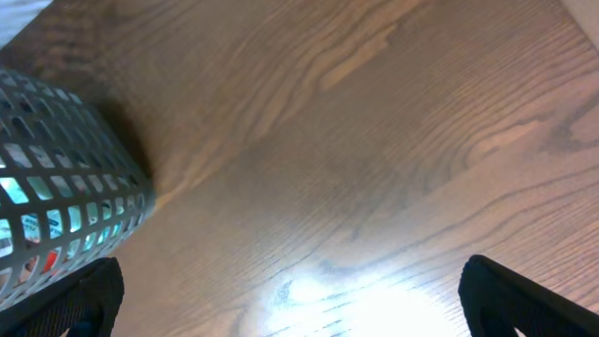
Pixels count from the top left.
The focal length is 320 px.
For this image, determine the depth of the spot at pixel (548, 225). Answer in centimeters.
38.1 cm.
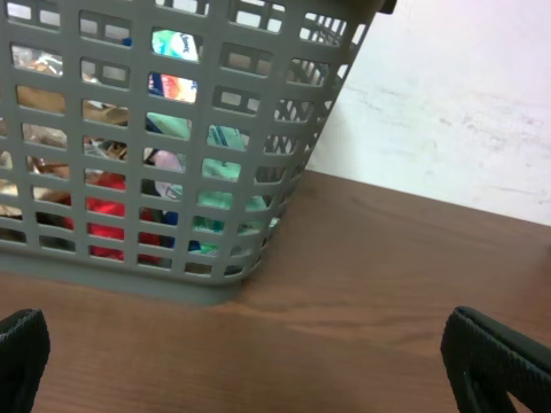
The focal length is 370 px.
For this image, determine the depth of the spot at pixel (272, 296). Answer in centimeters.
35.8 cm.
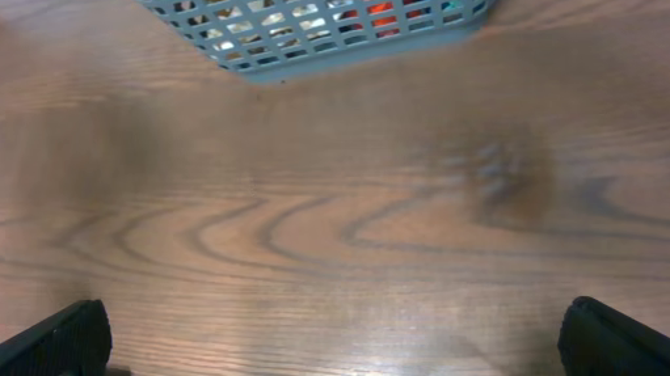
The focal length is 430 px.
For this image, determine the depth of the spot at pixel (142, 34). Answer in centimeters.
67.7 cm.
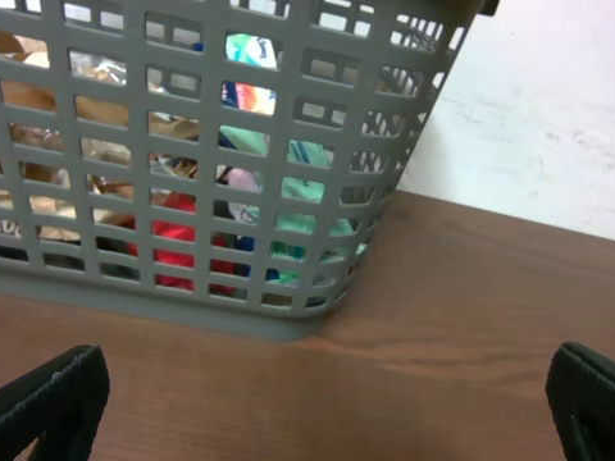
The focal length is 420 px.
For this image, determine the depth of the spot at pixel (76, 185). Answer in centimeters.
24.2 cm.
